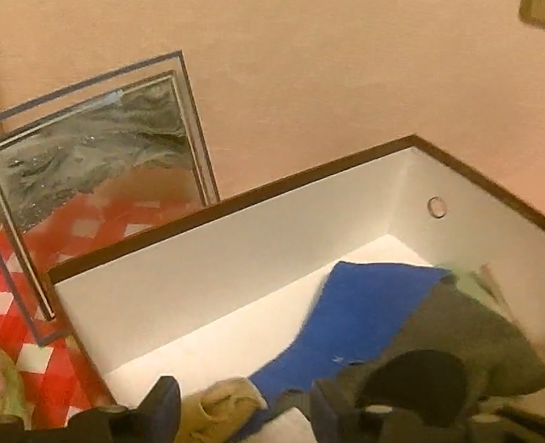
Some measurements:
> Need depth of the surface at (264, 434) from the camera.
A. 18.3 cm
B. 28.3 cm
B. 28.3 cm
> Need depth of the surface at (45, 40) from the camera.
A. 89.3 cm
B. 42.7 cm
B. 42.7 cm
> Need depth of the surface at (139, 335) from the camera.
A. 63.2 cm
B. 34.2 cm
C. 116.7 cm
B. 34.2 cm
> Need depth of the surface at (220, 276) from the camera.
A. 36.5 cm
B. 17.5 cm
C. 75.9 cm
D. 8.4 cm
A. 36.5 cm
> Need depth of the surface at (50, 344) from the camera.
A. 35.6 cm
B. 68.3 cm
A. 35.6 cm
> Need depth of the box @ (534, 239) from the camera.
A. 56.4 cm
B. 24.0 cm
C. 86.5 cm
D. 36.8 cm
D. 36.8 cm
